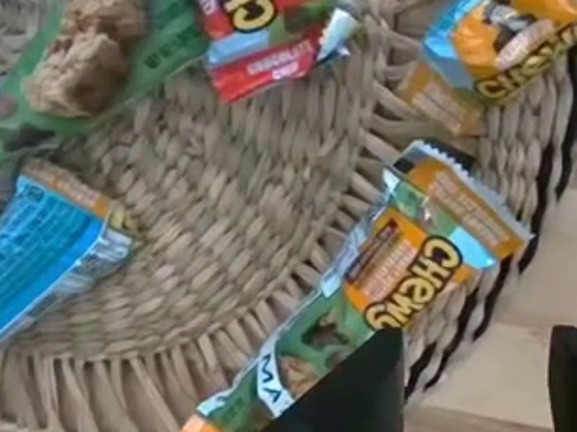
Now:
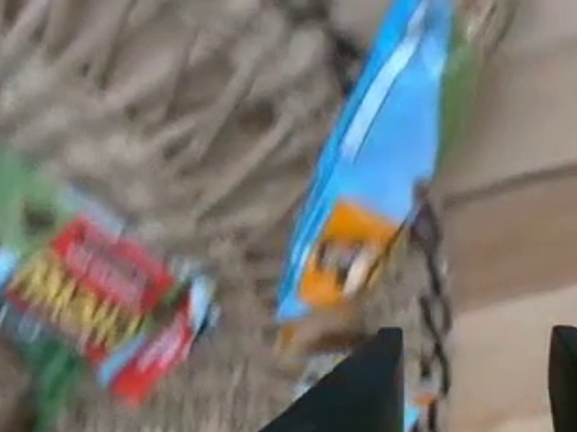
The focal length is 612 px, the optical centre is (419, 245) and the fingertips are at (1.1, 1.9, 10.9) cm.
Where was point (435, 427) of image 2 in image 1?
[492, 303]
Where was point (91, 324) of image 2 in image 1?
out of view
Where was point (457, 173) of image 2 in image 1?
out of view
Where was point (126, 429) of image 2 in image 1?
[193, 160]
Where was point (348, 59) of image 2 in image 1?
out of view
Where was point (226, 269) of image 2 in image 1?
[372, 18]
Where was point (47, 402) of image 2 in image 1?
[146, 69]
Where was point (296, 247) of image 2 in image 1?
out of view
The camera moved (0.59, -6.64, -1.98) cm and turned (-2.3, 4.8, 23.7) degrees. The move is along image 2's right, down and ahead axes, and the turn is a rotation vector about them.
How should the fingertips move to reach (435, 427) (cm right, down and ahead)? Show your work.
In image 1: (492, 303)
Lens distortion: small
With the camera's turn undone = (492, 303) rotated by (2.3, -4.8, -23.7) degrees = (454, 255)
Parallax in y = 255 - 427 = -172 px
Pixels from centre = 255 - 245 = 10 px
Depth = (focal length * move down - pixels from centre * move ahead) / parallax = (612 * (-6.64) - 10 * (-1.98)) / (-172) = (-4063.68 - (-19.8)) / (-172) = -4043.88 / (-172) = 23.5 cm
Right of the camera = (x - centre x) * depth / focal length = (435 - 419) * 23.5 / 612 = 0.6 cm
Down from the camera = (y - centre y) * depth / focal length = (427 - 245) * 23.5 / 612 = 7.0 cm
Offset = (right, down, depth) - fingertips = (0.6, 7.0, 23.5) - (1.1, 1.9, 10.9) = (-0.5, 5.1, 12.6) cm
Would the fingertips close on that exact spot? no
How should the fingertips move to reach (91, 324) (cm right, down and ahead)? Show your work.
In image 1: out of view, so can't triangulate
Depth ~ 17.3 cm
Right of the camera = (x - centre x) * depth / focal length = (91 - 419) * 17.3 / 612 = -9.3 cm
Down from the camera = (y - centre y) * depth / focal length = (324 - 245) * 17.3 / 612 = 2.2 cm
Offset = (right, down, depth) - fingertips = (-9.3, 2.2, 17.3) - (1.1, 1.9, 10.9) = (-10.4, 0.3, 6.4) cm
Would the fingertips close on that exact spot? no
